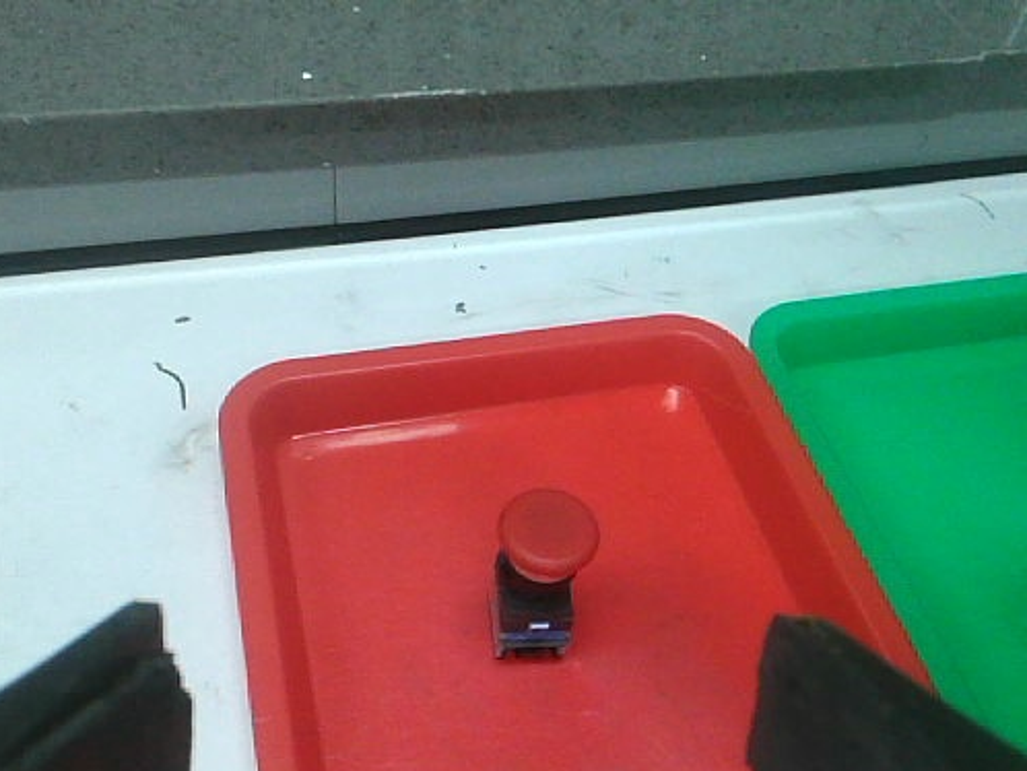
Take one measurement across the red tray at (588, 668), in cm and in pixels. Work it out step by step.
True size ≈ 25.9 cm
Opposite edges: (254, 707), (903, 632)
Size in pixels = √((903 - 254)² + (707 - 632)²) = 653 px
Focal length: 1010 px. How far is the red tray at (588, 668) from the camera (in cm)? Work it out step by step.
Distance = focal length × true size / size in pixels = 1010 × 25.9 / 653 = 40.1 cm
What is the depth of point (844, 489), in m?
0.461
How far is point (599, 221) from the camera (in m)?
0.612
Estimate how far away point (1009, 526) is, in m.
0.487
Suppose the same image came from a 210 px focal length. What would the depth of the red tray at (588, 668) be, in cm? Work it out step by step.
Distance = focal length × true size / size in pixels = 210 × 25.9 / 653 = 8.3 cm
